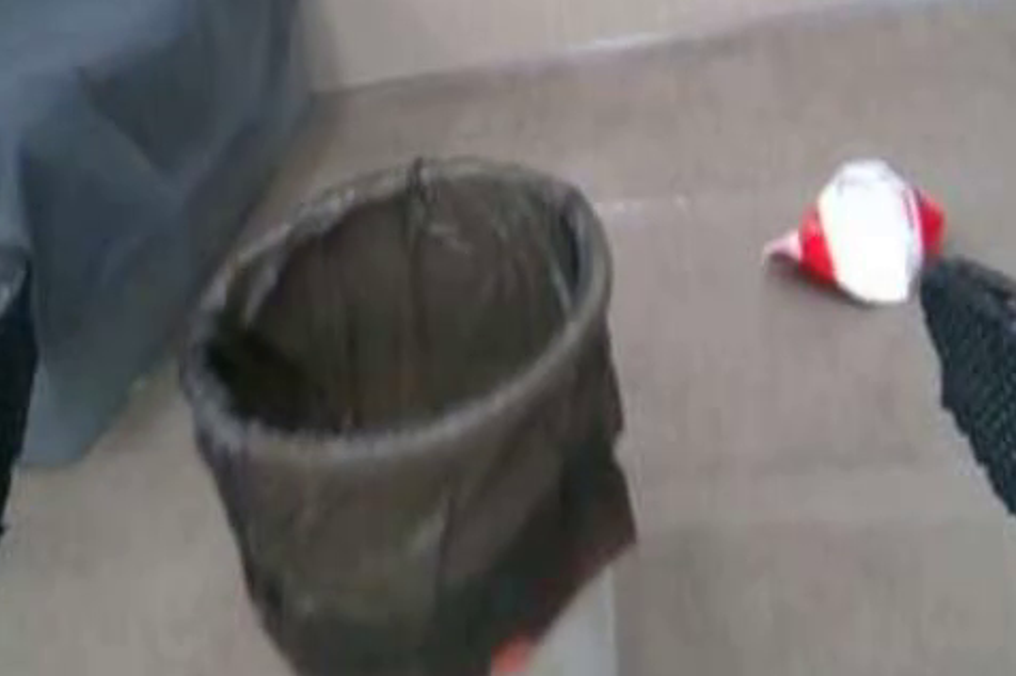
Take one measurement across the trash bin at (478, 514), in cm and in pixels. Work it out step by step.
Physical span ~ 19.9 cm
Opposite edges: (234, 536), (628, 501)
Span in the image = sqrt((628 - 234)**2 + (536 - 501)**2) = 396 px
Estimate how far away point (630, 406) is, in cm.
86.2
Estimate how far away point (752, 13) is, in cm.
146.5
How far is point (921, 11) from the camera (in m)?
1.322
